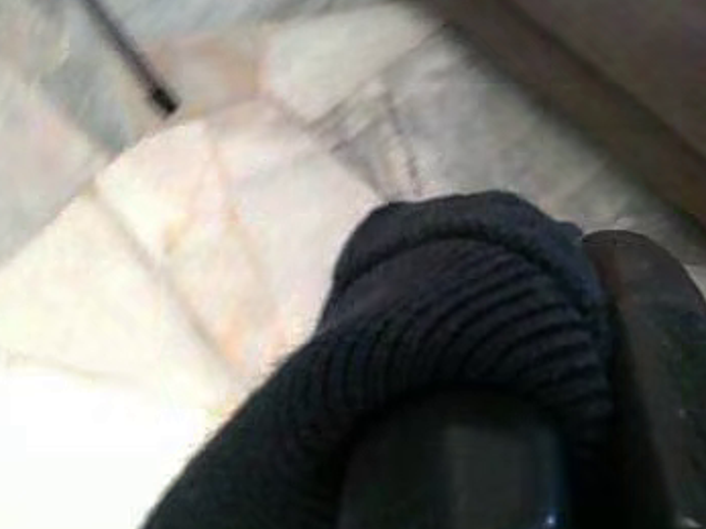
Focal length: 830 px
The photo places the surface at (570,336) at a depth of six centimetres.
From the camera's viewpoint, the closer of the surface at (224,456) and the surface at (51,241) is the surface at (224,456).
The Euclidean distance from the cloth located at (462,302) to the surface at (7,361) measures ninety-one centimetres.
Between the cloth located at (462,302) and the surface at (7,361), the lens is nearest to the cloth located at (462,302).
The camera's distance to the surface at (298,131) comes out to ninety-seven centimetres.
The depth of the surface at (70,133) is one hundred centimetres.
